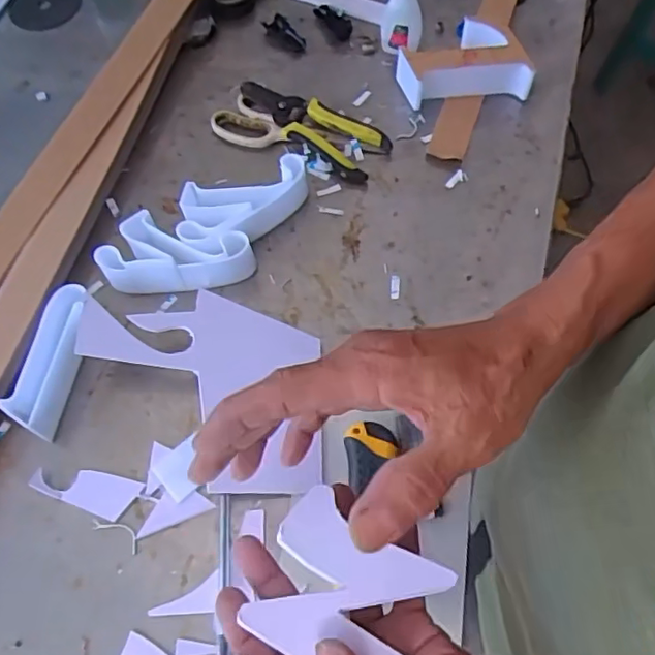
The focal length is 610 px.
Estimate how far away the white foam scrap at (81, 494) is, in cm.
49.5
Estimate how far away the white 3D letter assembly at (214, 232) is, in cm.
58.0
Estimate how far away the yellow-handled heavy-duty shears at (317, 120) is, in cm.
65.3
